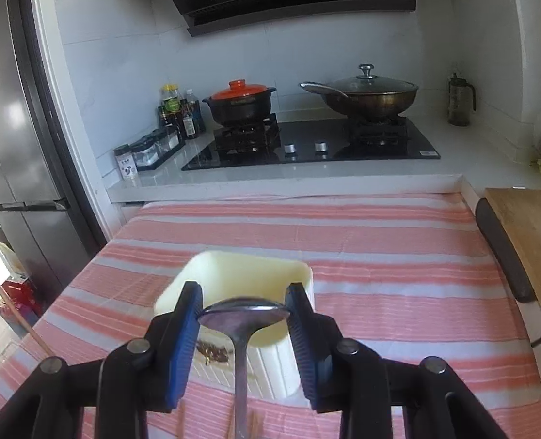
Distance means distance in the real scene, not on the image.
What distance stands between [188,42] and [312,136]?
70.2cm

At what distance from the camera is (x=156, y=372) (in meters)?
0.067

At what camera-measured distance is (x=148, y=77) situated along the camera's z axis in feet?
3.424

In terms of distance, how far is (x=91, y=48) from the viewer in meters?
0.723

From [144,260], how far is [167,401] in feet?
1.924

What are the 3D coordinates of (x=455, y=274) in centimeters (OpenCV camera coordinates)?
(31.3, 9.3, 42.7)

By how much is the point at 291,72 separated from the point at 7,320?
2121mm

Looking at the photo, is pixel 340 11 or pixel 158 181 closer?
pixel 158 181

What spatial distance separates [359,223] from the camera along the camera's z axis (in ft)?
1.960

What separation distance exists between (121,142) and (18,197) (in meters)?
0.605

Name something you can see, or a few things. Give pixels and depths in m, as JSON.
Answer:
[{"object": "pale yellow rectangular plastic container", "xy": [247, 278], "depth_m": 0.374}, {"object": "long-handled steel spoon", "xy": [243, 336], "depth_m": 0.115}, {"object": "black gas hob", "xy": [310, 147], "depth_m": 0.853}, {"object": "pink-and-white striped cloth", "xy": [393, 253], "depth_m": 0.503}, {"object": "lidded wok", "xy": [369, 96], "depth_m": 0.721}, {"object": "orange lid", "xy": [239, 91], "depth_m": 0.885}]

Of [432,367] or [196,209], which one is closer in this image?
[432,367]

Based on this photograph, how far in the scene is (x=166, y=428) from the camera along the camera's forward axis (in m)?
0.287

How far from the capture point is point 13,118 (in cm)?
71.8

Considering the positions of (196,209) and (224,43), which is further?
(224,43)

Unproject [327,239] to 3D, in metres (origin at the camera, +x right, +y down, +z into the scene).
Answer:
(0.112, 0.039, 0.574)

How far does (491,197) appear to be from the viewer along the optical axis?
471mm

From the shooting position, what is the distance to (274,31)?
1.008 m
